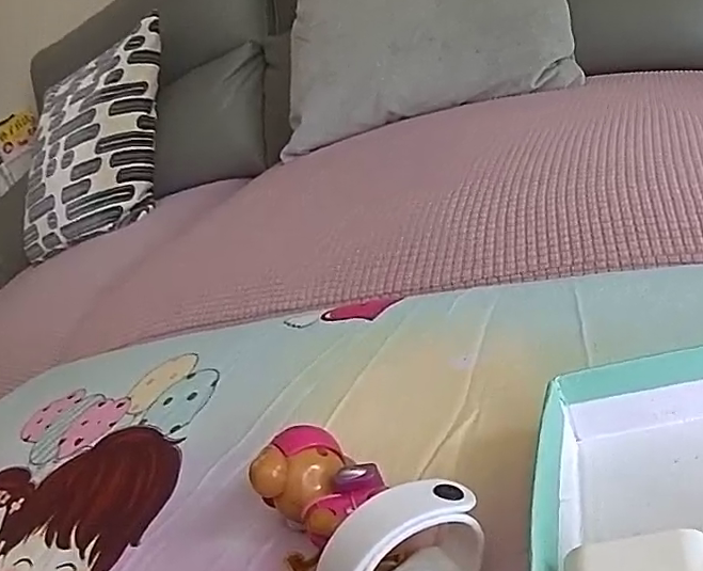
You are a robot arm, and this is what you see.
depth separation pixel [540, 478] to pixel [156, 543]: 10.2 centimetres
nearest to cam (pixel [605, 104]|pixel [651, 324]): pixel [651, 324]
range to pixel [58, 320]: 84.4 centimetres
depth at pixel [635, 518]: 18.9 centimetres
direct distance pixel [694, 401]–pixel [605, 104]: 49.8 centimetres
